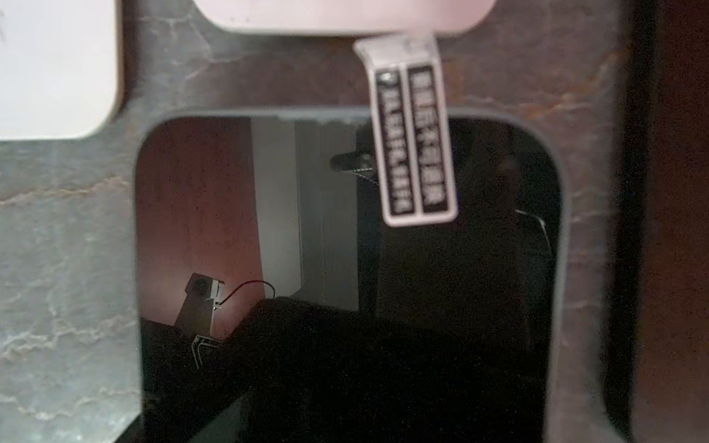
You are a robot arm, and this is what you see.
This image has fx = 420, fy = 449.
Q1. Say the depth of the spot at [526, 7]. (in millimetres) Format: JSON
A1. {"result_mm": 97}

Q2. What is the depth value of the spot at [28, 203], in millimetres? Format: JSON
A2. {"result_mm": 90}

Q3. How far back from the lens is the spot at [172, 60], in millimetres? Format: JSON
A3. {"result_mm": 90}

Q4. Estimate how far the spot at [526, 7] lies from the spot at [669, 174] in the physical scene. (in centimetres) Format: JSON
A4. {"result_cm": 4.5}

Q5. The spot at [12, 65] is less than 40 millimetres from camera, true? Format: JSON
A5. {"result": false}

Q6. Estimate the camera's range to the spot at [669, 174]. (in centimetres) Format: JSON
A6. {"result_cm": 9.6}

